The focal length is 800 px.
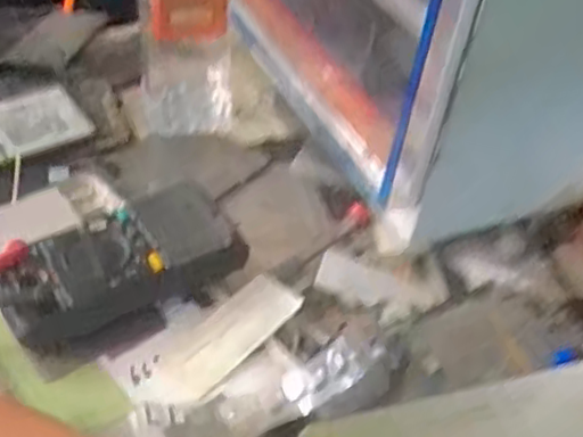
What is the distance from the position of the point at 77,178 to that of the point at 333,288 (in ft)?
0.553

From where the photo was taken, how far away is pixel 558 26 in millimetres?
397

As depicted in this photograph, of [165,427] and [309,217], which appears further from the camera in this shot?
[309,217]

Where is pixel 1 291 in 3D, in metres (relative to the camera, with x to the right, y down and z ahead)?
(-0.141, 0.035, 0.377)

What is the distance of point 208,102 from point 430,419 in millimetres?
281

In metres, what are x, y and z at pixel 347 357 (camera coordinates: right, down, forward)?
(0.025, 0.062, 0.358)

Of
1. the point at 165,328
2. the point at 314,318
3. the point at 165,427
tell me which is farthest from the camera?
the point at 314,318

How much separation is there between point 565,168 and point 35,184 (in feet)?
0.999

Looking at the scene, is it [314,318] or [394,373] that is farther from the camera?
[314,318]

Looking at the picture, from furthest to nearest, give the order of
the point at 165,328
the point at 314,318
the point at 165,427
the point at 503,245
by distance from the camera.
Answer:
the point at 503,245
the point at 314,318
the point at 165,328
the point at 165,427

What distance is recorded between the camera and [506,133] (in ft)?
1.420

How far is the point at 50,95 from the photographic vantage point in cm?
54.1

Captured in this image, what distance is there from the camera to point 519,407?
1.215 feet

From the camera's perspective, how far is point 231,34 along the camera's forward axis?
53.6cm

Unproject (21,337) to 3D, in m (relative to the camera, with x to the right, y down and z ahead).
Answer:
(-0.132, 0.058, 0.378)

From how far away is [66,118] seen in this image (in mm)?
536

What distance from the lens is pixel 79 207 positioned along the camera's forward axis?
472 mm

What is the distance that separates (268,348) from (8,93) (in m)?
0.278

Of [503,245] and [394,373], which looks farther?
[503,245]

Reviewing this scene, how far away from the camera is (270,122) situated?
0.562 metres

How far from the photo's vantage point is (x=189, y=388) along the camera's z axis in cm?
38.0

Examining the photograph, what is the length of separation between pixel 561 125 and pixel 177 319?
8.92 inches

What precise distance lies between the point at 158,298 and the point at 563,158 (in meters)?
0.234
